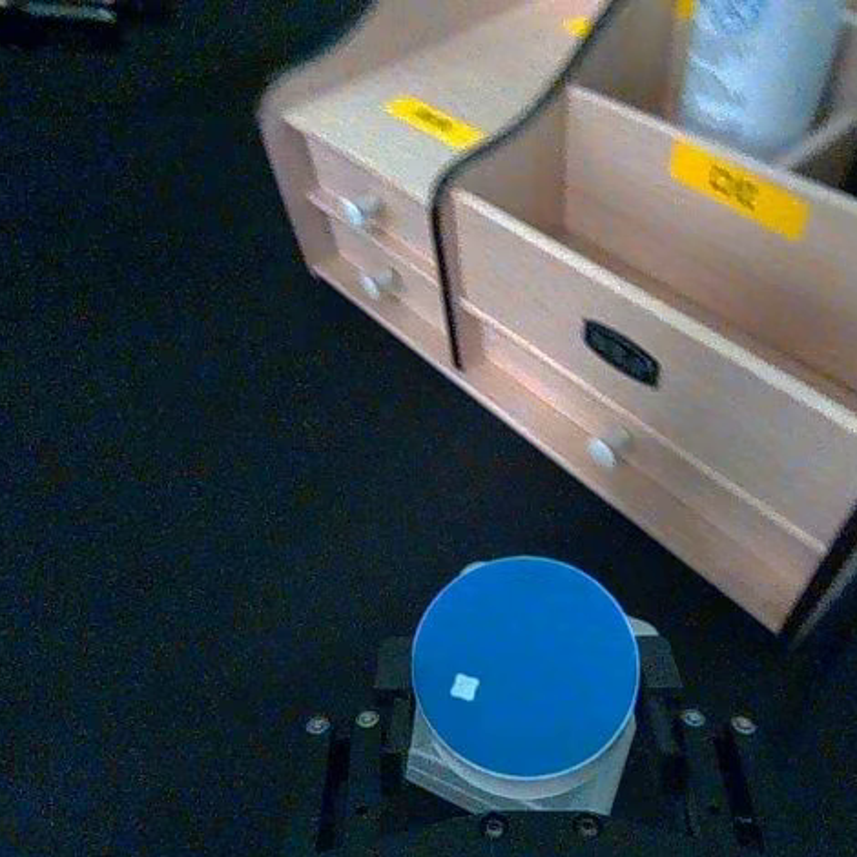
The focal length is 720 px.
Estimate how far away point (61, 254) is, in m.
0.39
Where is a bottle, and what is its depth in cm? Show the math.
Pixel: (761, 53)
Edges: (688, 62), (824, 82)
Size in pixels = √((824 - 688)² + (82 - 62)²) = 137 px
Physical size ≈ 4.2 cm
Depth = focal length × physical size / size in pixels = 720 × 4.2 / 137 = 22.1 cm
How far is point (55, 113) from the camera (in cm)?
49.7
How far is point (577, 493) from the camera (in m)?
0.27
